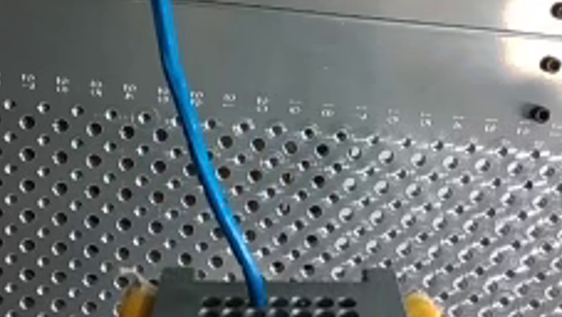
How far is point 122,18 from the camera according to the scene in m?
0.44

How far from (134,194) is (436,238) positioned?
193 millimetres

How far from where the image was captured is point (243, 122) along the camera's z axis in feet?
1.49

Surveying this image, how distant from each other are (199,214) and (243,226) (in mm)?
29

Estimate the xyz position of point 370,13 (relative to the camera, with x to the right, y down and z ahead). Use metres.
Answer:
(0.052, -0.084, 0.439)

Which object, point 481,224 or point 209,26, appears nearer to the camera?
point 209,26

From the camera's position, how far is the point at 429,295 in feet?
1.59

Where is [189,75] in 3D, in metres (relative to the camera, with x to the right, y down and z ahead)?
(-0.055, -0.049, 0.446)

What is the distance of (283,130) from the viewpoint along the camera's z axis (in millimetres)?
456

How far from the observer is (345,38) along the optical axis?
442mm

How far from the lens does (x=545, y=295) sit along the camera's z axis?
487mm

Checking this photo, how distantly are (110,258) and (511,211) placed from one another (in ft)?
0.84

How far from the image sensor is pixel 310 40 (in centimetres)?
44.2

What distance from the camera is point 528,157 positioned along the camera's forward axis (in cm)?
46.3

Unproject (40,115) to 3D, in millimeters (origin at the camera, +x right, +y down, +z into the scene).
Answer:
(-145, -26, 450)

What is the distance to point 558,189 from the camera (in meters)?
0.47

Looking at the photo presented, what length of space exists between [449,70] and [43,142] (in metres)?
0.25

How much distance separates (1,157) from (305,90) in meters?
0.19

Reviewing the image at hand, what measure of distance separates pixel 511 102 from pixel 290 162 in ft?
0.45

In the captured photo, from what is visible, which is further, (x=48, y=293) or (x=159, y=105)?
(x=48, y=293)
